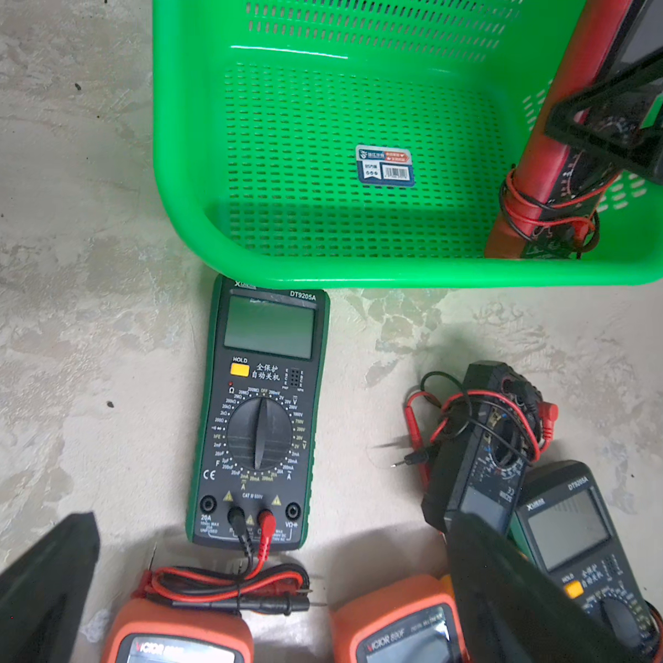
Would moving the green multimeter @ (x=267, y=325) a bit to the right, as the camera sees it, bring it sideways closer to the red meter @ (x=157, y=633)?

no

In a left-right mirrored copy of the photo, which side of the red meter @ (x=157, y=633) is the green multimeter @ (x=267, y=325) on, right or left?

left

